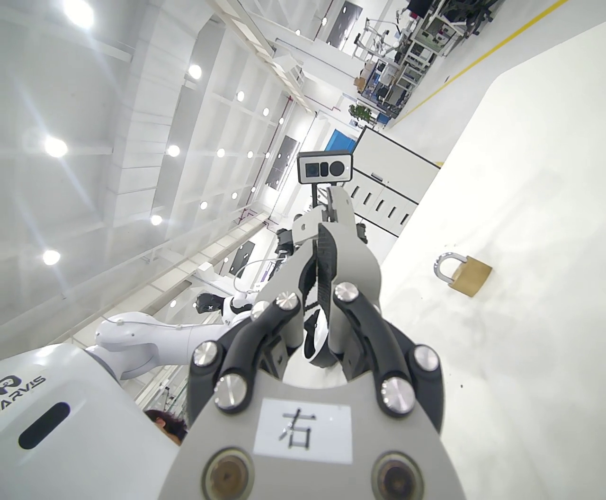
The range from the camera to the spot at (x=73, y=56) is 7 ft.
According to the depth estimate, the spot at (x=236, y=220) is 21 ft from the camera.
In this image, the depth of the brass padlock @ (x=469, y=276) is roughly 1 ft.
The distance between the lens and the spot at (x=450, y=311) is 1 ft.
